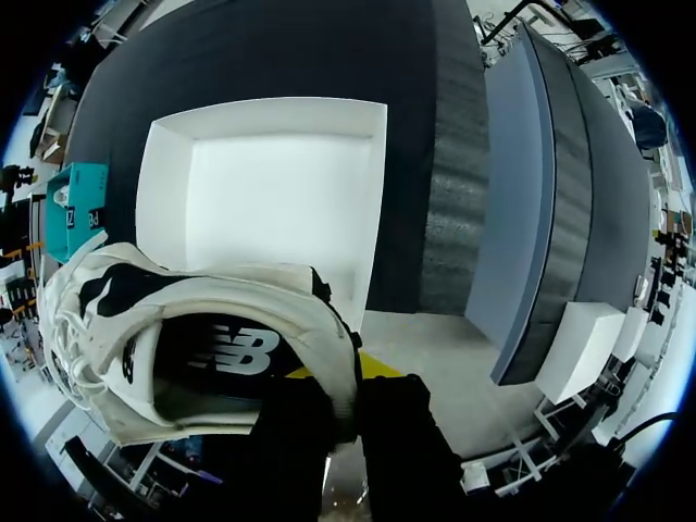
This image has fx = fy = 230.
- The spot at (x=425, y=269) — depth?
1. 0.421 m 2. 0.096 m 3. 0.201 m
- 1.
- Find the depth of the spot at (x=496, y=204).
1. 0.145 m 2. 0.240 m 3. 0.088 m 4. 0.397 m
- 4.
- The spot at (x=507, y=175) or the spot at (x=160, y=249), farther from camera?
1. the spot at (x=507, y=175) 2. the spot at (x=160, y=249)
- 1.
- What is the depth value of the spot at (x=348, y=288)?
1. 0.673 m 2. 0.424 m 3. 1.066 m
- 2.
- How far back from the lens is the spot at (x=283, y=233)?
1. 0.400 m 2. 0.707 m 3. 0.128 m 4. 0.226 m
- 1.
- Estimate the true distance between the spot at (x=283, y=233) and the spot at (x=348, y=288).
1. 0.157 m 2. 0.040 m 3. 0.020 m 4. 0.079 m
- 1.
